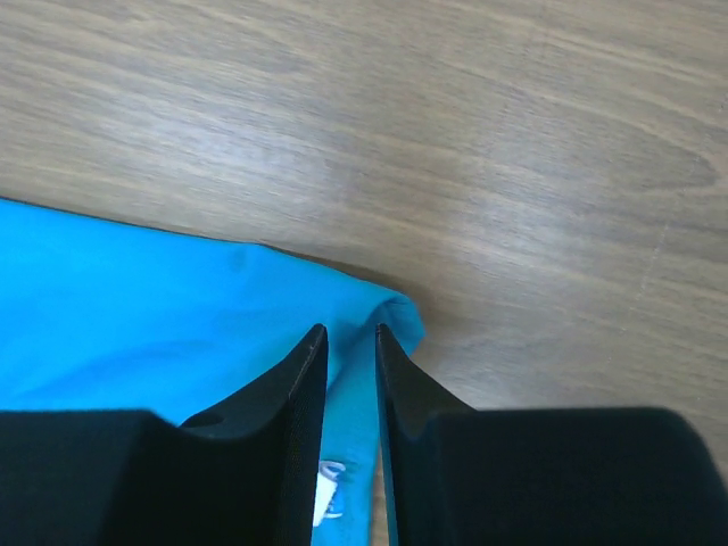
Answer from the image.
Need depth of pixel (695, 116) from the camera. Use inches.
Roughly 6.0 inches

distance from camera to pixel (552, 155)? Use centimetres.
Roughly 15.9 centimetres

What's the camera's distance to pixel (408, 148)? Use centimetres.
Roughly 16.5 centimetres

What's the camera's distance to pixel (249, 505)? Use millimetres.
Roughly 61 millimetres

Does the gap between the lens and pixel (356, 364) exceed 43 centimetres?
Nope

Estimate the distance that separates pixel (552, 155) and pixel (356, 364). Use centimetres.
Roughly 10.7 centimetres

